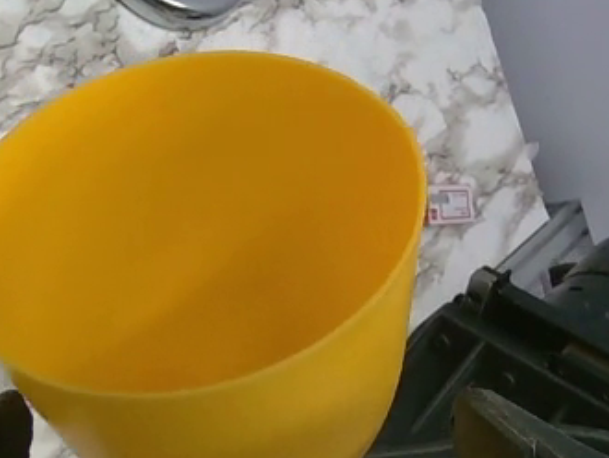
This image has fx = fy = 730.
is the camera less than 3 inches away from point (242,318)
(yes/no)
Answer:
no
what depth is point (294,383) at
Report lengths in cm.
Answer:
10.6 centimetres
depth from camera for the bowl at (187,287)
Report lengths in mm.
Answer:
180 millimetres
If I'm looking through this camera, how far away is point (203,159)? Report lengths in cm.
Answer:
16.5 centimetres
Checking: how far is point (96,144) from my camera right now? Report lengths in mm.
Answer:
150 millimetres
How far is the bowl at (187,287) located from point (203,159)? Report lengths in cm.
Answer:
3.4 centimetres
